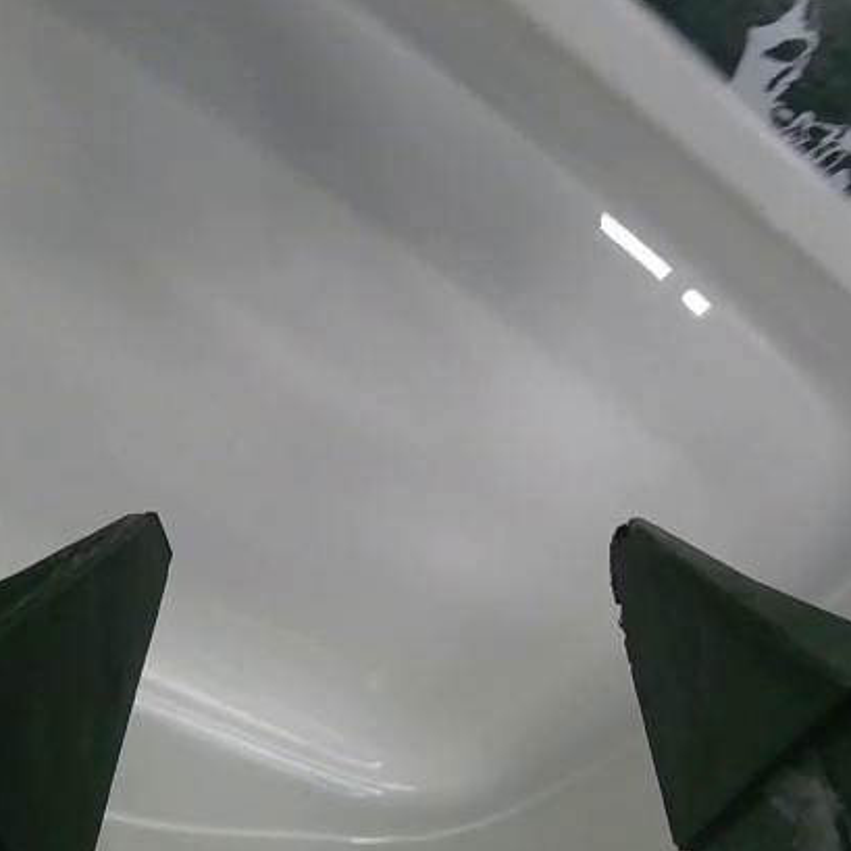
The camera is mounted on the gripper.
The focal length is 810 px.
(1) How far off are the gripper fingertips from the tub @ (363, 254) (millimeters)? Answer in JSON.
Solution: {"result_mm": 73}
